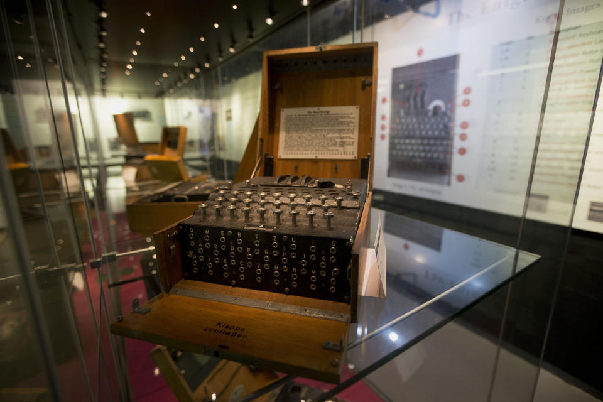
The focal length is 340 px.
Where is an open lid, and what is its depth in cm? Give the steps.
Location: (318, 110)
Endpoints: (301, 173), (335, 45)
Span in the image = √((335 − 301)² + (173 − 45)²) = 132 px
Physical span ≈ 32.3 cm
Depth = focal length × physical span ÷ span in the image = 340 × 32.3 ÷ 132 = 83.2 cm
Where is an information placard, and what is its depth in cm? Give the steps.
Location: (319, 132)
Endpoints: (279, 135), (357, 130)
Span in the image = √((357 − 279)² + (135 − 130)²) = 78 px
Physical span ≈ 19.1 cm
Depth = focal length × physical span ÷ span in the image = 340 × 19.1 ÷ 78 = 83.3 cm
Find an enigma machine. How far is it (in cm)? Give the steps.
Location: (279, 227)
Endpoints: (221, 357), (359, 43)
Span in the image = √((359 − 221)² + (357 − 43)²) = 343 px
Physical span ≈ 51.7 cm
Depth = focal length × physical span ÷ span in the image = 340 × 51.7 ÷ 343 = 51.2 cm
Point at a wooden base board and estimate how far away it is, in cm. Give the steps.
Location: (240, 335)
Endpoints: (112, 323), (344, 352)
Span in the image = √((344 − 112)² + (352 − 323)²) = 234 px
Physical span ≈ 28.5 cm
Depth = focal length × physical span ÷ span in the image = 340 × 28.5 ÷ 234 = 41.4 cm
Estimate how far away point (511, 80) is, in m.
0.885
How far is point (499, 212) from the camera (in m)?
0.957
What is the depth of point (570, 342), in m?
0.821
